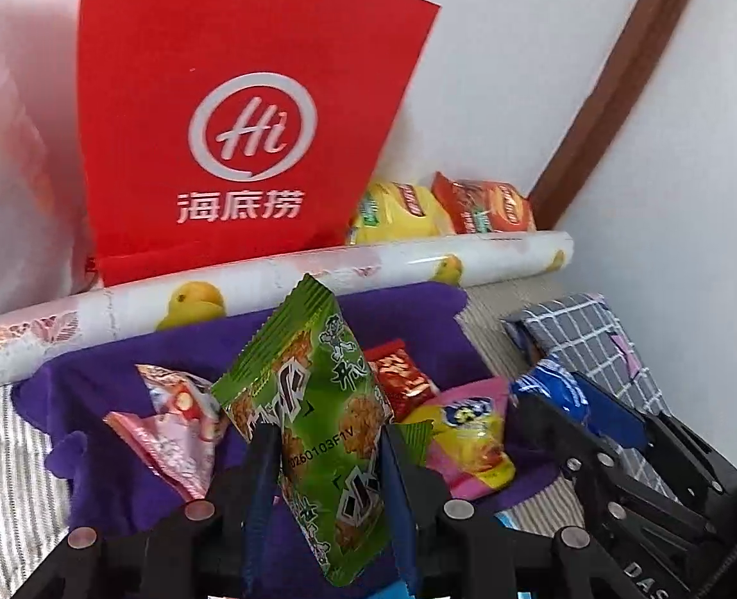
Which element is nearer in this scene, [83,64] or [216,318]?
[83,64]

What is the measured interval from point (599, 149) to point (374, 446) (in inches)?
27.48

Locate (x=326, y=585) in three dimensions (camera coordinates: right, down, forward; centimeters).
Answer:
(-2.1, 17.1, 19.0)

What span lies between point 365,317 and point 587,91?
0.571m

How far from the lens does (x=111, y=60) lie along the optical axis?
14.9 cm

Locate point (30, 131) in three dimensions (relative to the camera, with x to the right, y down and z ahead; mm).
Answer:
(-232, -129, 182)

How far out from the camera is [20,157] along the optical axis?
0.169 m

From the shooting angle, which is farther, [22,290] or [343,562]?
[22,290]

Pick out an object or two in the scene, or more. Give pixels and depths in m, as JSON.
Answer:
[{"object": "red paper bag", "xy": [238, 115], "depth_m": 0.218}, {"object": "pink-and-white packet", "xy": [174, 429], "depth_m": 0.183}, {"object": "small red packet", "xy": [401, 381], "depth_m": 0.304}, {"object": "green snack packet", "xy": [315, 403], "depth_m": 0.111}, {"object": "pink-and-yellow packet", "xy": [469, 442], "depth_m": 0.243}, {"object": "purple cloth", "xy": [116, 390], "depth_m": 0.218}]

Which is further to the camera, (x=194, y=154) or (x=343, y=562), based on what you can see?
(x=194, y=154)

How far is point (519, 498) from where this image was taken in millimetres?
258

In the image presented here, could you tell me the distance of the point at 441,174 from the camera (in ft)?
1.754

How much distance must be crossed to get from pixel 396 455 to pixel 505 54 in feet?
1.663

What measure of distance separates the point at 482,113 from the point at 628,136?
0.983 feet

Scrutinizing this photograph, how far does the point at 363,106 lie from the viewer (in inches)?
10.22

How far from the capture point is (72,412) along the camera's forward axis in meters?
0.184

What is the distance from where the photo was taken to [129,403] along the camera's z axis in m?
0.222

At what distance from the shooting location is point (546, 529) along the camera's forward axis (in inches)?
10.99
